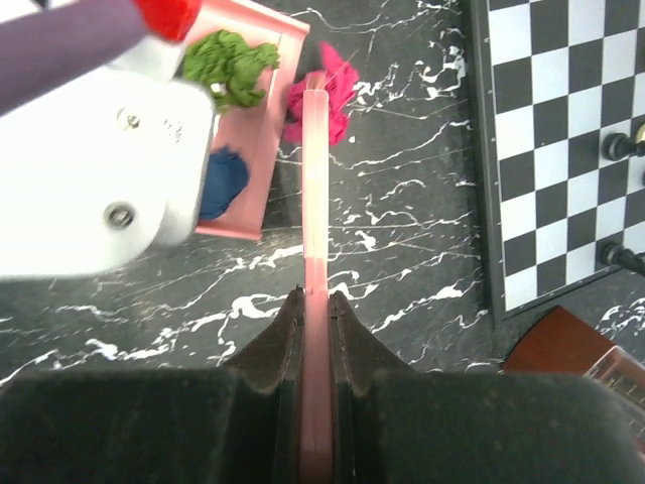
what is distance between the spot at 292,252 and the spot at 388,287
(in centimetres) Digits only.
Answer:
9.3
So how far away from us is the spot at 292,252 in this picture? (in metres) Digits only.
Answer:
0.303
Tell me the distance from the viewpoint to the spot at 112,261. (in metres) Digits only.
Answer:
0.086
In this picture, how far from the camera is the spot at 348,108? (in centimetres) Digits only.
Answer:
28.4
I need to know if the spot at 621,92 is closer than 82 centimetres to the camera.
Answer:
Yes.
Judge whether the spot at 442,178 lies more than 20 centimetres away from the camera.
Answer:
Yes.
